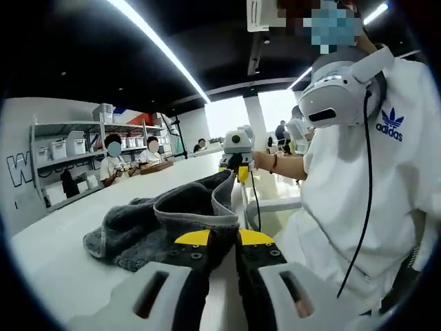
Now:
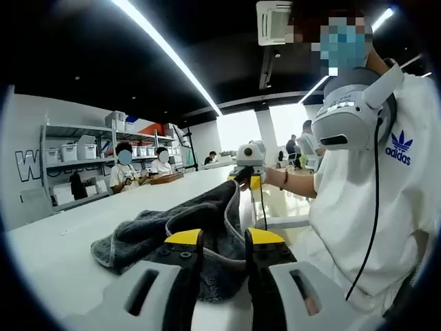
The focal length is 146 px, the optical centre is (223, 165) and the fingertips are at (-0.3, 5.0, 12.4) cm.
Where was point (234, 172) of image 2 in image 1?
[224, 162]
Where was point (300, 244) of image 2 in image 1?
[292, 226]
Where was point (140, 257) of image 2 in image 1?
[132, 245]
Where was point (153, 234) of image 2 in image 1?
[143, 219]
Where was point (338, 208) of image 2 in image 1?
[330, 186]
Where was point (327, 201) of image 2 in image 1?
[318, 179]
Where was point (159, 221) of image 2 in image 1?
[149, 206]
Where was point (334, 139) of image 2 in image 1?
[322, 114]
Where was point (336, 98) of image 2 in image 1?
[323, 74]
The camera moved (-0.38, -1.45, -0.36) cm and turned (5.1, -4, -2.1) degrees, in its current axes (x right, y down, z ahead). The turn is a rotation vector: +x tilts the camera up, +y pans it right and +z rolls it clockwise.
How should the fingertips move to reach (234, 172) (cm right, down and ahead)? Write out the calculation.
Match in image 1: (224, 162)
Lens distortion: small
With the camera's turn undone = (224, 162) rotated by (-5.1, 4, 2.1) degrees = (234, 175)
Shift in y = 175 - 172 = 3 px, too small to triangulate
Depth ~ 38.6 cm
Right of the camera = (x - centre x) * depth / focal length = (234 - 223) * 38.6 / 146 = 2.9 cm
Down from the camera = (y - centre y) * depth / focal length = (172 - 165) * 38.6 / 146 = 1.9 cm
From the fingertips = (right, down, depth) - fingertips = (2.9, 1.9, 38.6) - (-0.3, 5.0, 12.4) = (3.2, -3.1, 26.2) cm
Is that point where the fingertips would close? no
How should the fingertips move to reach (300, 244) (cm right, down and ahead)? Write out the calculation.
Match in image 1: (292, 226)
Lens distortion: too large to triangulate
Depth ~ 25.8 cm
Right of the camera ~ 17.2 cm
Down from the camera ~ 17.5 cm
From the fingertips = (right, down, depth) - fingertips = (17.2, 17.5, 25.8) - (-0.3, 5.0, 12.4) = (17.5, 12.5, 13.4) cm
Is that point where the fingertips would close? no
